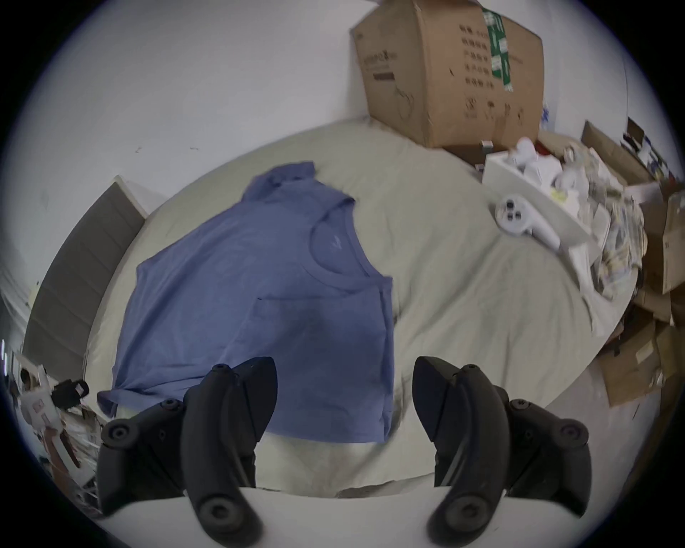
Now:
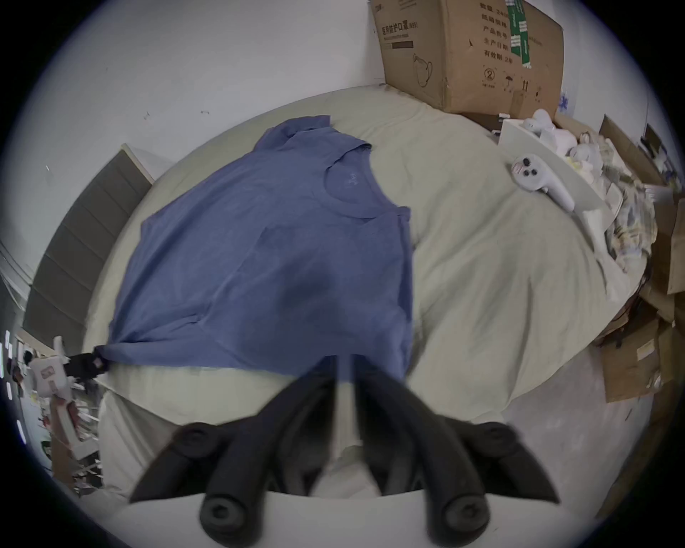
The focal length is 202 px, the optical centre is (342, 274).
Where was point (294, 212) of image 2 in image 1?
[282, 280]
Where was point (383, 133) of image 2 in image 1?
[367, 181]
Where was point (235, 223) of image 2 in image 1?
[227, 287]
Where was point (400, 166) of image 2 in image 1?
[383, 224]
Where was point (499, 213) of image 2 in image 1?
[481, 270]
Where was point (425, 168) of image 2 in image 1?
[407, 225]
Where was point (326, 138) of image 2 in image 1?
[310, 193]
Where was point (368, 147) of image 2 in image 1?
[352, 202]
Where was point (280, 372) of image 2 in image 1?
[280, 434]
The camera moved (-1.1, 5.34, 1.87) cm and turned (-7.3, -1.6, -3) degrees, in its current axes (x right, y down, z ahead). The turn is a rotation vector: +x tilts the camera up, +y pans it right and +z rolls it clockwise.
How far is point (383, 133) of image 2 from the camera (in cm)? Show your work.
In image 1: (367, 181)
Lens distortion: too large to triangulate
Depth by eye ≈ 34.9 cm
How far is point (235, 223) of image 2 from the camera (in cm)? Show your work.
In image 1: (227, 287)
Lens distortion: too large to triangulate
Depth by eye ≈ 28.6 cm
